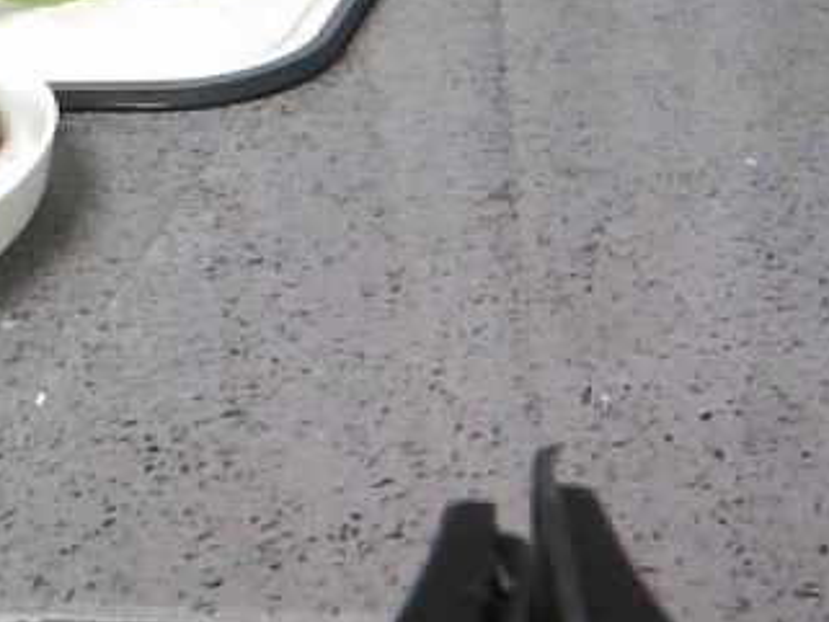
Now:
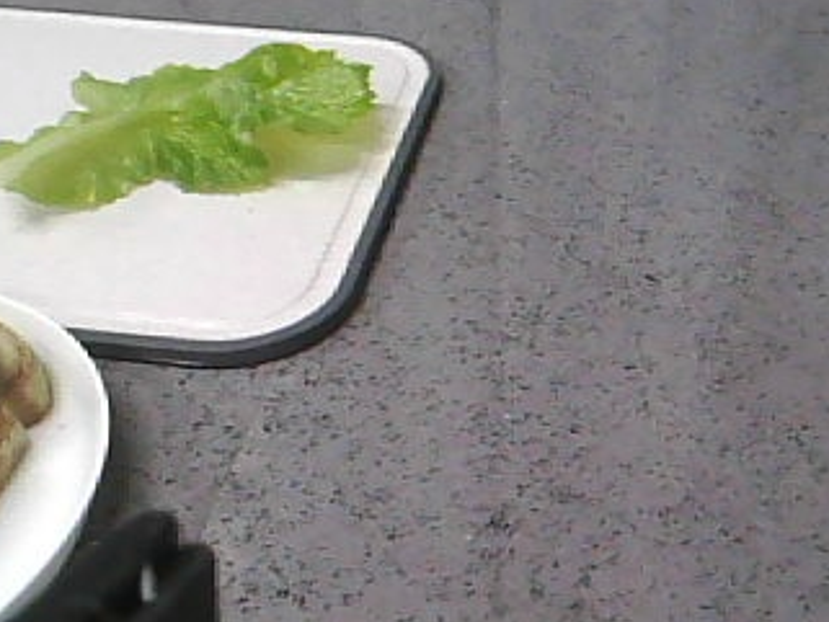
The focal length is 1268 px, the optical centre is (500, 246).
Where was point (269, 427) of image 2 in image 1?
[242, 146]
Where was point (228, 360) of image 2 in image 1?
[197, 98]
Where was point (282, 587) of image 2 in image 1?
[255, 257]
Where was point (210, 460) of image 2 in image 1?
[176, 173]
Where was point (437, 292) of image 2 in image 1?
[426, 45]
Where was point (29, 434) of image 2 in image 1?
out of view
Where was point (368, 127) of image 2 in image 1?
out of view
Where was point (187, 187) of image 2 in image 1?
out of view
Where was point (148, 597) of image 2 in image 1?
on the gripper
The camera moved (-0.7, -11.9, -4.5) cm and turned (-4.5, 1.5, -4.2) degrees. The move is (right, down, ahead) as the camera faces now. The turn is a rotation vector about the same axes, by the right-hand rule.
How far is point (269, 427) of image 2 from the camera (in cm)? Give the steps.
In image 1: (242, 146)
Lens distortion: small
With the camera's turn undone = (242, 146) rotated by (4.5, -1.5, 4.2) degrees = (216, 24)
Disparity in y = 24 − 427 = -403 px
Pixels from centre = 24 − 246 = -222 px
Depth = (focal length × move down − pixels from centre × move ahead) ÷ disparity = (1268 × (-11.9) − (-222) × (-4.5)) ÷ (-403) = (-15089.2 − 999) ÷ (-403) = -16088.2 ÷ (-403) = 39.9 cm
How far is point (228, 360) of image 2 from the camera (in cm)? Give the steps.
In image 1: (197, 98)
Lens distortion: small
With the camera's turn undone = (197, 98) rotated by (4.5, -1.5, 4.2) degrees = (173, -29)
Disparity in y = -29 − 360 = -389 px
Pixels from centre = -29 − 246 = -275 px
Depth = (focal length × move down − pixels from centre × move ahead) ÷ disparity = (1268 × (-11.9) − (-275) × (-4.5)) ÷ (-389) = (-15089.2 − 1237.5) ÷ (-389) = -16326.7 ÷ (-389) = 42.0 cm
